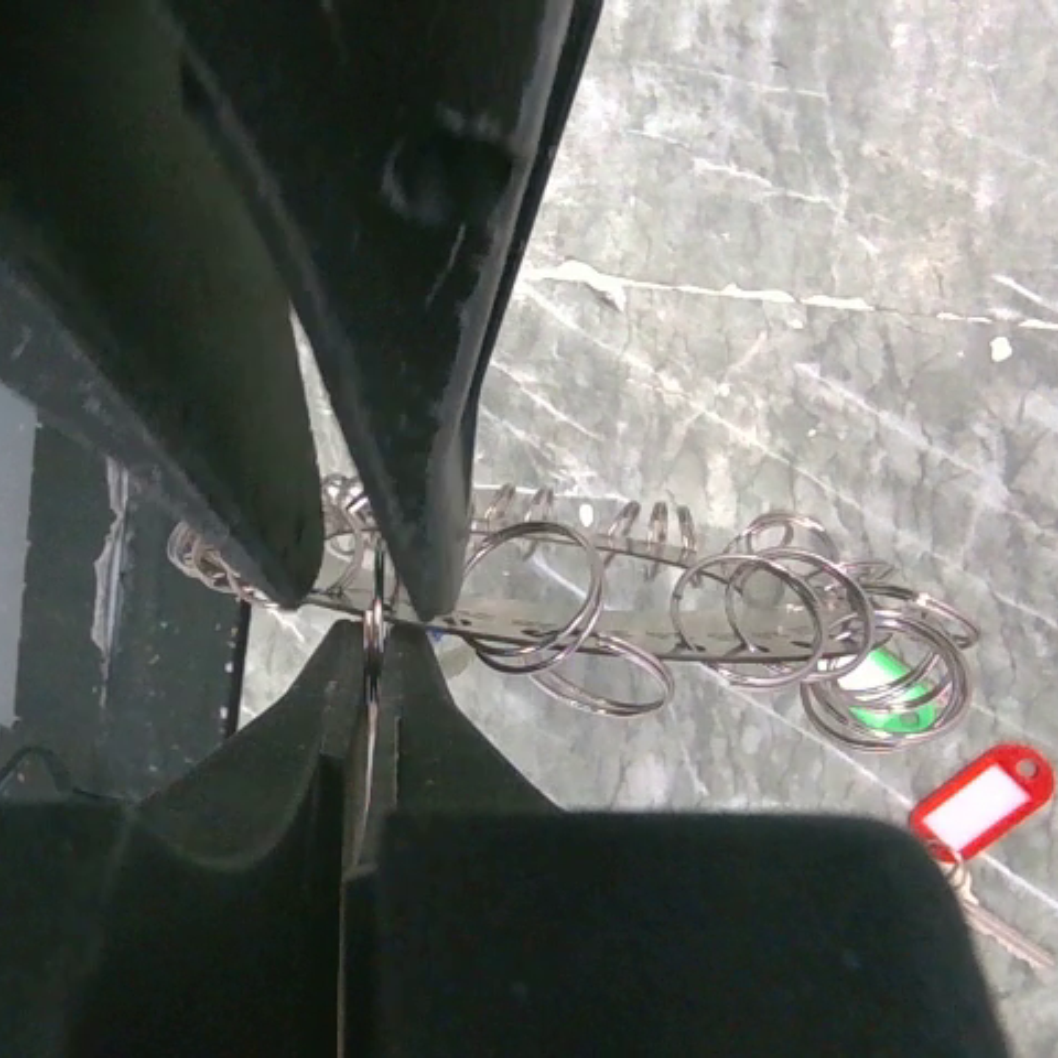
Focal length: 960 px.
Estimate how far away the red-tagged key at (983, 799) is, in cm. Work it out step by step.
Real size ≈ 2.4 cm
Edge pixels: (959, 771), (1010, 831)
Size in pixels = √((1010 - 959)² + (831 - 771)²) = 79 px
Distance = focal length · real size / size in pixels = 960 · 2.4 / 79 = 29.2 cm
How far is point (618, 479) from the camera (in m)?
0.348
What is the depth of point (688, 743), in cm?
34.6
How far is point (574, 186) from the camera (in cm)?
34.4
